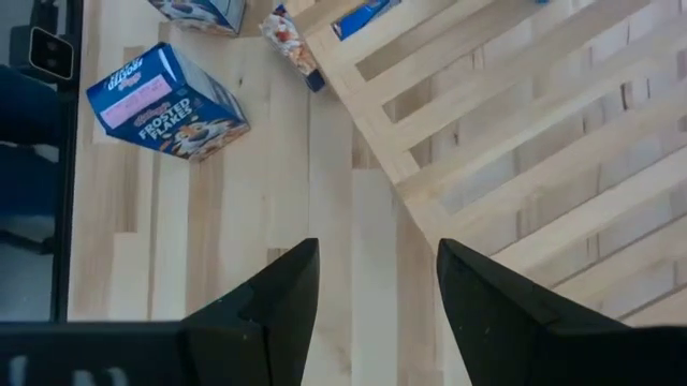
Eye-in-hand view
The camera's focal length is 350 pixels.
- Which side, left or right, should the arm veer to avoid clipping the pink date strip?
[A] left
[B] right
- B
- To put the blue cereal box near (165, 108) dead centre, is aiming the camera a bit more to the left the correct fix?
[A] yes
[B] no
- A
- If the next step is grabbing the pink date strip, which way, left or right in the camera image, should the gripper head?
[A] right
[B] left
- B
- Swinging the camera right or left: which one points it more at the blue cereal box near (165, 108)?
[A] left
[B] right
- A
